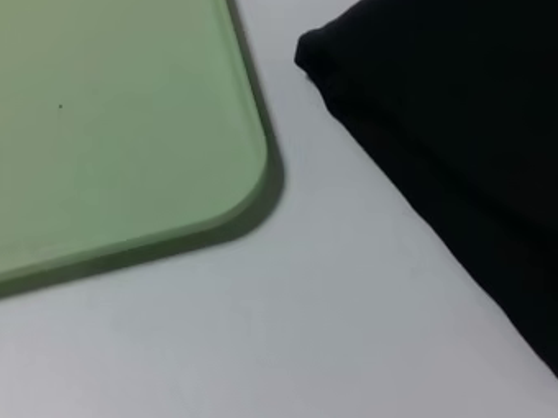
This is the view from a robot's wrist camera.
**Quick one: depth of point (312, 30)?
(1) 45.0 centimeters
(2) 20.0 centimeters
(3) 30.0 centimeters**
1

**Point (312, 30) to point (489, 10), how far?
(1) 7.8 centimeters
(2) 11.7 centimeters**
1

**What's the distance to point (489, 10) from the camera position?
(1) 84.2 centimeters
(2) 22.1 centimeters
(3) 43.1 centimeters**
3

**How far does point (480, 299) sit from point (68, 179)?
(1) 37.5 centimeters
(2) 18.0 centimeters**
2

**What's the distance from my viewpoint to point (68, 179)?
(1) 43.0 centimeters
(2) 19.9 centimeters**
1

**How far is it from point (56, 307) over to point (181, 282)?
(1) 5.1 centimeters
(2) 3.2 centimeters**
1

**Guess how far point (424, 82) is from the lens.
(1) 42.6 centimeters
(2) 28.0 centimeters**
1

